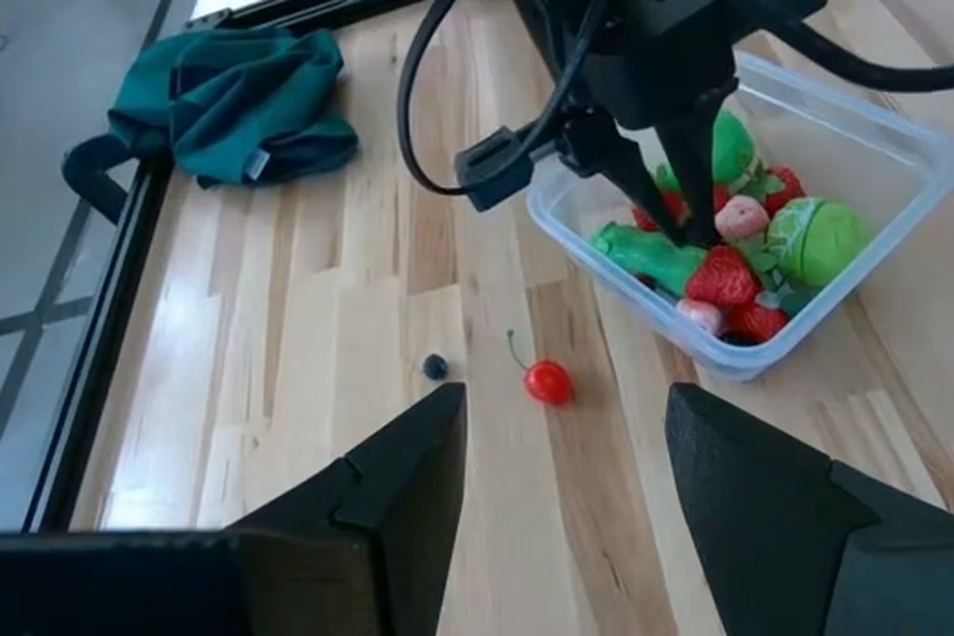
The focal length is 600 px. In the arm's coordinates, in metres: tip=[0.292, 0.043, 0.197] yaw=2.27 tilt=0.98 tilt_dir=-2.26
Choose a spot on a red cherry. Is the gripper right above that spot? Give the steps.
Red cherry: at (548, 383)
Where the gripper would land: (664, 599)
Error right in the image ~ -0.049 m
Error up in the image ~ 0.110 m
Image right, in the arm's axes = (cos(yaw), sin(yaw)) = (cos(2.27), sin(2.27)) = (-0.644, 0.765)
Image up, in the arm's axes = (-sin(yaw), cos(yaw)) = (-0.765, -0.644)
Move = error right * image right + error up * image up = -0.049 * (-0.644, 0.765) + 0.110 * (-0.765, -0.644) = (-0.053, -0.108) m
New position = tip + move = (0.292, 0.043) + (-0.053, -0.108) = (0.239, -0.065) m
Length of the move = sqrt((-0.053)**2 + (-0.108)**2) = 0.120 m
Lined up (within 0.02 m)? 0.120 >= 0.02, so no
